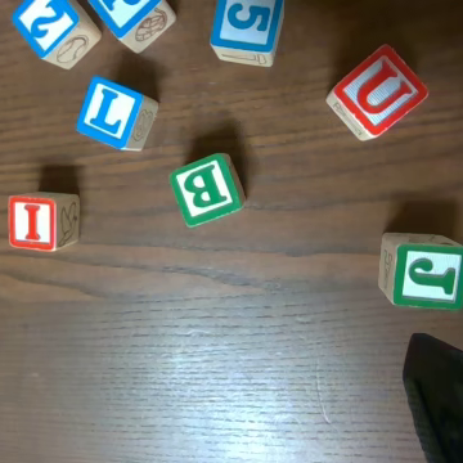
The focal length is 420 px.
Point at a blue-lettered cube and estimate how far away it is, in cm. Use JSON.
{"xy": [118, 113], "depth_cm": 21.4}
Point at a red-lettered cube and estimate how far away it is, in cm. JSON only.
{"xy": [381, 90], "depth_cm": 18.5}
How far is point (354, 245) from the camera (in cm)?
22.6
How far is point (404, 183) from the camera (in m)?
0.216
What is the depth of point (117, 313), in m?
0.265
